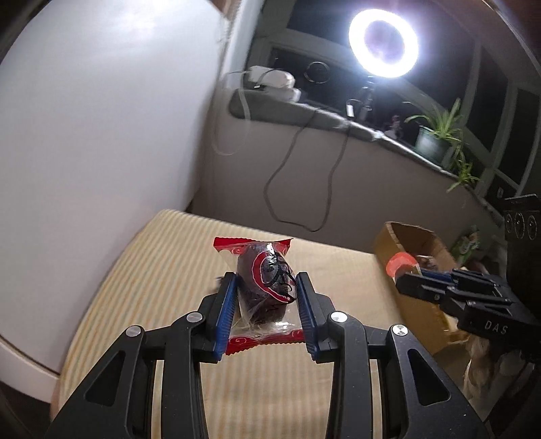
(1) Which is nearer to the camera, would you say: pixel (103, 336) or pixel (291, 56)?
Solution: pixel (103, 336)
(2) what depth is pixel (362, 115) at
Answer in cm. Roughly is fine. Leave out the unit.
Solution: 59
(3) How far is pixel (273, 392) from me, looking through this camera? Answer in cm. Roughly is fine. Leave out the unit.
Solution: 15
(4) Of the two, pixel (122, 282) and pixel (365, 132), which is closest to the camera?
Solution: pixel (122, 282)
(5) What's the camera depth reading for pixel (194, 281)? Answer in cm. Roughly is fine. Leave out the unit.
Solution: 23
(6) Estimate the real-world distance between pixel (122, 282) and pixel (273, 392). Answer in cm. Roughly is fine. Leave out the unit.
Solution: 21
